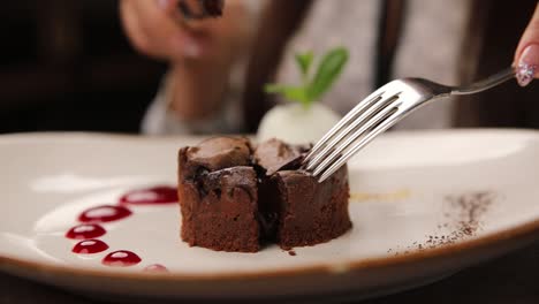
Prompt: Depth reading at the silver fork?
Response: 43.1 cm

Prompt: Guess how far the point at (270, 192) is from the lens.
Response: 43.9 cm

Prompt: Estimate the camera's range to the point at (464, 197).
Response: 48.4 cm

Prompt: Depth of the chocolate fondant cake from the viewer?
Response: 43.6 cm

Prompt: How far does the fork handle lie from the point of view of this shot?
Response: 44.2 cm

